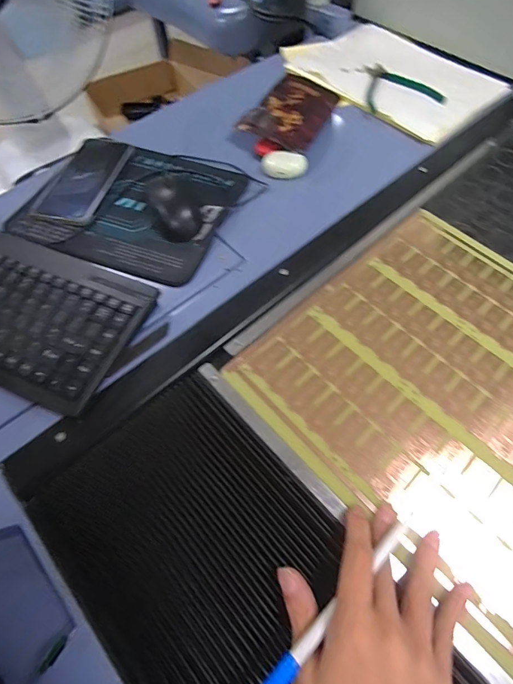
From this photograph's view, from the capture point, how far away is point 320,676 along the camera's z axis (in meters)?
0.214

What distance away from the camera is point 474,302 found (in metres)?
0.390

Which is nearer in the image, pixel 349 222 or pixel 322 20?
pixel 349 222

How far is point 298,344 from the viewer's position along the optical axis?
37.3 centimetres

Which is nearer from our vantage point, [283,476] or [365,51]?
[283,476]

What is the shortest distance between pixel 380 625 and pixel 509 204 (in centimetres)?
49.1

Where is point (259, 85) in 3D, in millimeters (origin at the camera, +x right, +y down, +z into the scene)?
(5, -431, 609)

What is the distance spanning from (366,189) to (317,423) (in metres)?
0.342

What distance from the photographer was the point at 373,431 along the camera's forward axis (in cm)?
32.7

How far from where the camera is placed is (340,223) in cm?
45.5

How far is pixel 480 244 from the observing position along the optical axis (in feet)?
1.415

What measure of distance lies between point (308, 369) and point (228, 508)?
0.476 feet

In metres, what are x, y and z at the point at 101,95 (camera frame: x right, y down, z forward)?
(-0.399, -0.636, 0.957)

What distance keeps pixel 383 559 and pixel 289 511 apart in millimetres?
78

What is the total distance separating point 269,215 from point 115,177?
0.703ft

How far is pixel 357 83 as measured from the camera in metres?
0.591

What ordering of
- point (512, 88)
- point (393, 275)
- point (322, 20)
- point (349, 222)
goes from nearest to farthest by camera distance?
point (393, 275)
point (349, 222)
point (512, 88)
point (322, 20)

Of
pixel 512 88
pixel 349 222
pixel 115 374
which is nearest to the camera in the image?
pixel 115 374

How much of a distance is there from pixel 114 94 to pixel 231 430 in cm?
105.0

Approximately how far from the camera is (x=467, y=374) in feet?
1.146

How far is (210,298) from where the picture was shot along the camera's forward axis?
1.336ft

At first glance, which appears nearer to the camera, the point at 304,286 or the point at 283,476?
the point at 283,476

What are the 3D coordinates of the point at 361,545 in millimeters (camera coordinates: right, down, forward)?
(74, 142, 249)
